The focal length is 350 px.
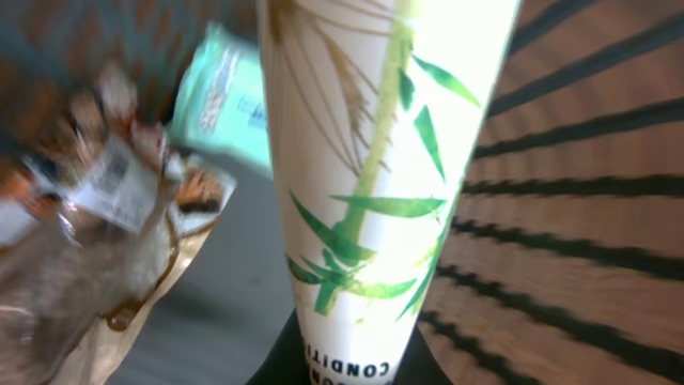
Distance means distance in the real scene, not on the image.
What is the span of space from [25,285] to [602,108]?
29.8 centimetres

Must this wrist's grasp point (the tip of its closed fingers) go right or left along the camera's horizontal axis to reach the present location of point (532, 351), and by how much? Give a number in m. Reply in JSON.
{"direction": "right", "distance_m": 0.097}

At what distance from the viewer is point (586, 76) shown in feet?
0.56

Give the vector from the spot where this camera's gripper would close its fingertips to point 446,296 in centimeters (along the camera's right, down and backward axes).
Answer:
(7.5, 4.0, -15.3)

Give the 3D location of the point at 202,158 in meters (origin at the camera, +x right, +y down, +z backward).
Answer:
(-0.109, -0.027, -0.269)

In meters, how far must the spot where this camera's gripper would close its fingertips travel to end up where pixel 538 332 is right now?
0.13

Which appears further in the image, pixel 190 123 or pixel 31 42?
pixel 190 123

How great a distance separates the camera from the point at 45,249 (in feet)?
0.55

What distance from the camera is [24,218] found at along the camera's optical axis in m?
0.16

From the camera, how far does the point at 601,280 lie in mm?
158

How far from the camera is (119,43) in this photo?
173 mm

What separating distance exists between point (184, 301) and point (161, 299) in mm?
16

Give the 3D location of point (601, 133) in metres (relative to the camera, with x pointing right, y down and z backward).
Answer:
(0.133, -0.031, -0.177)

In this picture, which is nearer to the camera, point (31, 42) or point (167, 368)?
point (31, 42)

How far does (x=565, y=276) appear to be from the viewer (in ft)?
0.57

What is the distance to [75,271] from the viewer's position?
18.7 cm

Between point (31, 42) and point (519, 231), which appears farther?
point (519, 231)

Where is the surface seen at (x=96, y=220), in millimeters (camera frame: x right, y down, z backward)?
(-134, 15, -186)

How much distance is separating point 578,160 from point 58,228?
0.27m

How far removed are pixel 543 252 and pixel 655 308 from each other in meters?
0.06

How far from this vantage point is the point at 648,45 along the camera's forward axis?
143mm

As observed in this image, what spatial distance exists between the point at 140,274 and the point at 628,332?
283 mm

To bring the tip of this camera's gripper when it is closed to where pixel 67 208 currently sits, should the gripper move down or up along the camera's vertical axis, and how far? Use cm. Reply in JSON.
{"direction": "up", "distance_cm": 2.7}

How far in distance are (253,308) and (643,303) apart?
24.4 cm

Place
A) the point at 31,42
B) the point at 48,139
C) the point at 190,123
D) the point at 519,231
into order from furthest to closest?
the point at 190,123, the point at 519,231, the point at 48,139, the point at 31,42

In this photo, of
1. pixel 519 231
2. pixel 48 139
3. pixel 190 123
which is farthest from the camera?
pixel 190 123

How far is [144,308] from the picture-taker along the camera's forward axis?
0.843ft
